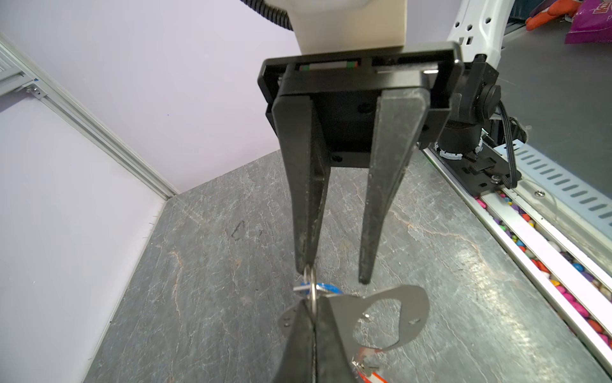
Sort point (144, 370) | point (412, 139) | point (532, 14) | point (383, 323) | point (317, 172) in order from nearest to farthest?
1. point (412, 139)
2. point (317, 172)
3. point (383, 323)
4. point (144, 370)
5. point (532, 14)

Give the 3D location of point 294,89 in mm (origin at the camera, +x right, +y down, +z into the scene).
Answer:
(-8, -47, 109)

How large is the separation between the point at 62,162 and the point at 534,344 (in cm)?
87.0

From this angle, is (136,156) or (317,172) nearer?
(317,172)

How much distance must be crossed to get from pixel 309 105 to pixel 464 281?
287 millimetres

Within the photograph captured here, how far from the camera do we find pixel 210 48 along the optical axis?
1.645ft

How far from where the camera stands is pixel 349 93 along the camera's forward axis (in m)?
0.102

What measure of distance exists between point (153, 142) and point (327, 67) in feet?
2.276

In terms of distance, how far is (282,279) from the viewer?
0.357 m

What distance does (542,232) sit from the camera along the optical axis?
27.3cm

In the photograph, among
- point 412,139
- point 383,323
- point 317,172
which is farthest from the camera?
point 383,323

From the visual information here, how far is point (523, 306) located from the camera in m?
0.230

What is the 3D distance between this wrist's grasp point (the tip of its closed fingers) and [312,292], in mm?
9

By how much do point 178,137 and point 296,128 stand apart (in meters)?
0.649

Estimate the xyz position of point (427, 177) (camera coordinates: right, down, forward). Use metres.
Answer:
(0.205, -0.019, 0.375)

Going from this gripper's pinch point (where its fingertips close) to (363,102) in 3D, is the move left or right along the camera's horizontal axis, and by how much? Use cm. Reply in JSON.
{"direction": "right", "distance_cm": 2.7}

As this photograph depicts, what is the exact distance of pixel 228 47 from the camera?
505 mm

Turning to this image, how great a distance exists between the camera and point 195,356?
33.2cm

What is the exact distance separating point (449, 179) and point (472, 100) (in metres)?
0.122

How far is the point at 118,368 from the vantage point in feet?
1.217

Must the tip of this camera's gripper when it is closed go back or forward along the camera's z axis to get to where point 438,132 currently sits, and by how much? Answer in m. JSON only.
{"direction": "forward", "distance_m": 0.039}

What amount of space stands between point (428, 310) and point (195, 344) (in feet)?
1.148

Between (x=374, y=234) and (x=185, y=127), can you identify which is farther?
(x=185, y=127)

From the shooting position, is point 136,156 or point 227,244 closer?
point 227,244

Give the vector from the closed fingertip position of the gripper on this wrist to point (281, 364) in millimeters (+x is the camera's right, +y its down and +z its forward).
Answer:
(-7, -4, -32)

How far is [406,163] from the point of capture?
93 millimetres

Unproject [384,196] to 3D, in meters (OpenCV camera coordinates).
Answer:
(0.032, 0.003, 0.092)
